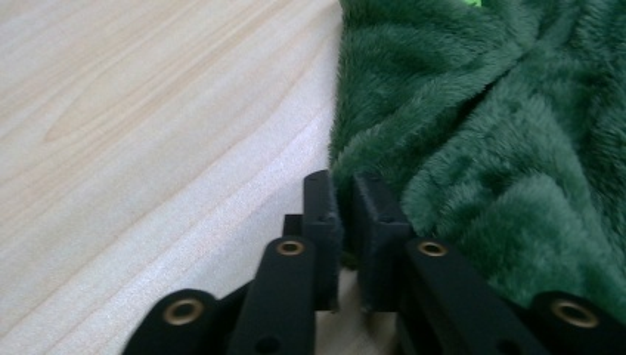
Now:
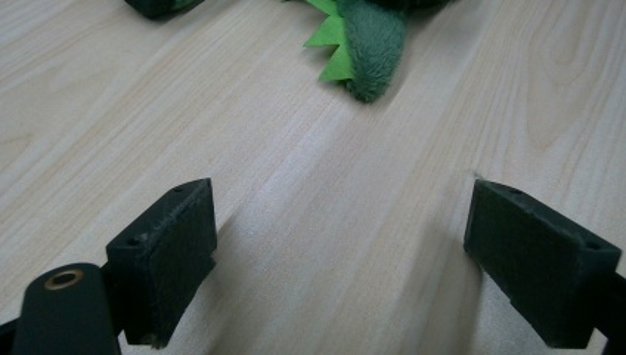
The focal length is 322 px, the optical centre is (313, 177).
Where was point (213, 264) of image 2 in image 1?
on the gripper
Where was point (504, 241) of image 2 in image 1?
on the gripper
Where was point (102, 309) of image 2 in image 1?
on the gripper
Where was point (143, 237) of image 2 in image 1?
on the gripper
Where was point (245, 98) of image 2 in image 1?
out of view
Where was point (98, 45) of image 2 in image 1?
out of view
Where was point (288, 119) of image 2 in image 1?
out of view
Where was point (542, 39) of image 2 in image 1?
out of view
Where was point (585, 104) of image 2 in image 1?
out of view
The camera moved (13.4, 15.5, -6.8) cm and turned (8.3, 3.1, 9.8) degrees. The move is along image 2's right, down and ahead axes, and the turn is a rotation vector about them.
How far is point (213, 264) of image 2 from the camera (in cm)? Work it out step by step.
In image 1: it moves with the camera, so can't triangulate
Depth ≈ 9.6 cm
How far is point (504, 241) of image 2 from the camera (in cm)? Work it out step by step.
In image 1: it moves with the camera, so can't triangulate
Depth ≈ 7.6 cm
